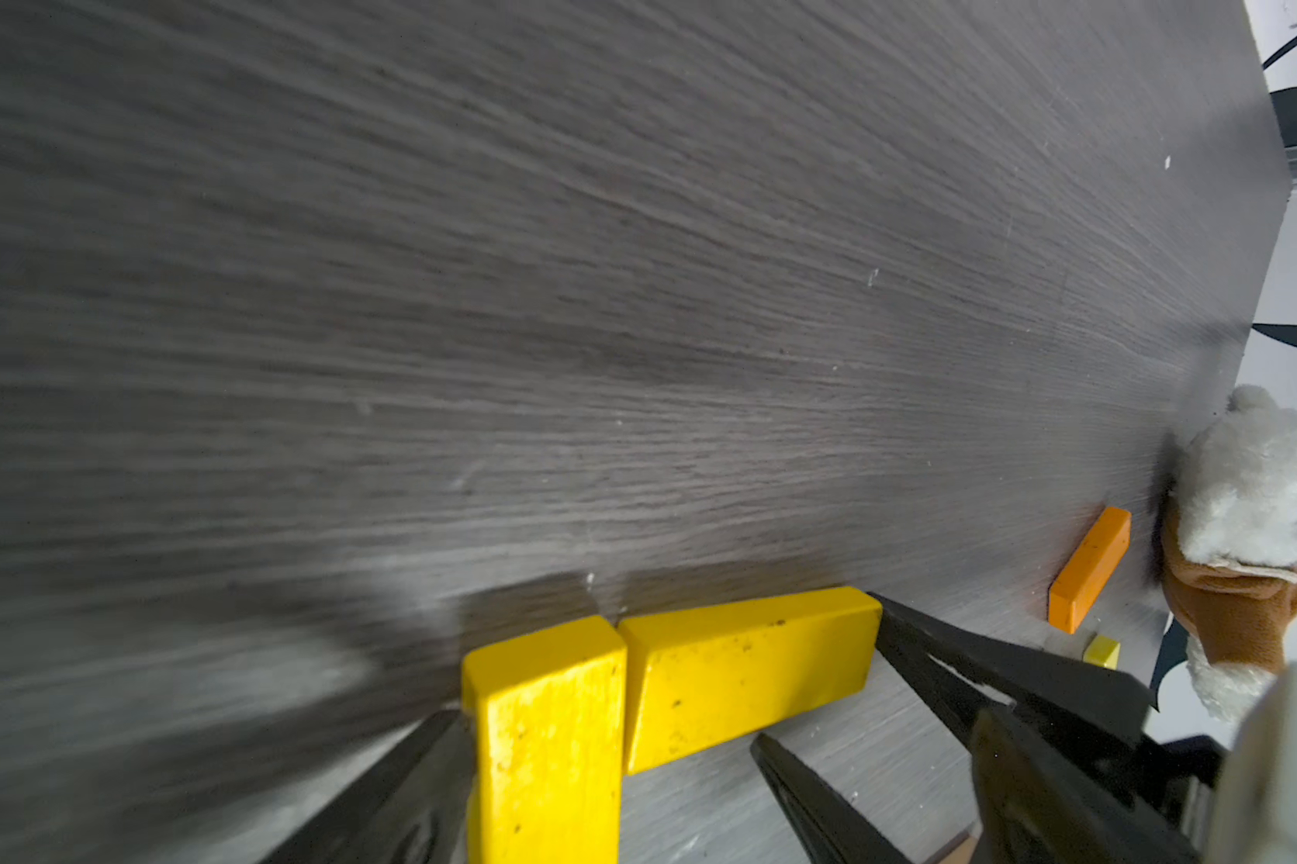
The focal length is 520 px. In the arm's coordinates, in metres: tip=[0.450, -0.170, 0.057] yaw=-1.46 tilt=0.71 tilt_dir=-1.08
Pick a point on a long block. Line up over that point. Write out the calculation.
Long block: pixel (547, 789)
Going straight down, the gripper lands at: (641, 677)
Gap right in the picture ≈ -0.023 m
Gap up in the picture ≈ -0.010 m
Picture right, in the arm's axes = (cos(yaw), sin(yaw)) = (cos(-1.46), sin(-1.46)) = (0.111, -0.994)
Picture up, in the arm's axes = (-sin(yaw), cos(yaw)) = (0.994, 0.111)
Move = gap right × picture right + gap up × picture up = -0.023 × (0.111, -0.994) + (-0.010) × (0.994, 0.111) = (-0.012, 0.022) m
Target = tip + move = (0.450, -0.170) + (-0.012, 0.022) = (0.438, -0.148) m
Distance to move = √((-0.012)² + 0.022²) = 0.025 m
Lined up already (within 0.02 m)? 0.025 ≥ 0.02, so no
